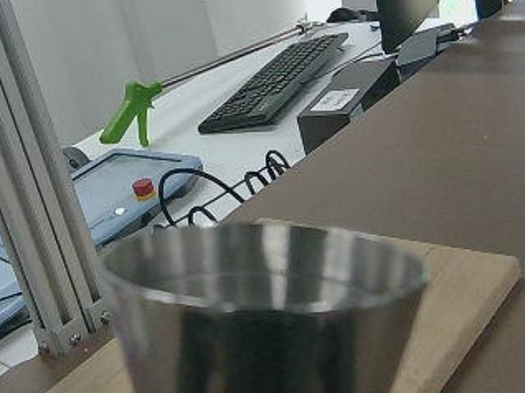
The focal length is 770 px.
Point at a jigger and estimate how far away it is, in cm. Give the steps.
Pixel: (261, 332)
Edges: (127, 365), (397, 365)
Size in the image = 397 − 127 = 270 px
True size ≈ 3.5 cm
Depth = focal length × true size / size in the image = 770 × 3.5 / 270 = 10.0 cm
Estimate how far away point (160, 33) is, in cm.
273.2
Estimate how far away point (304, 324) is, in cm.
9.0
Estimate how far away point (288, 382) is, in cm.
9.3
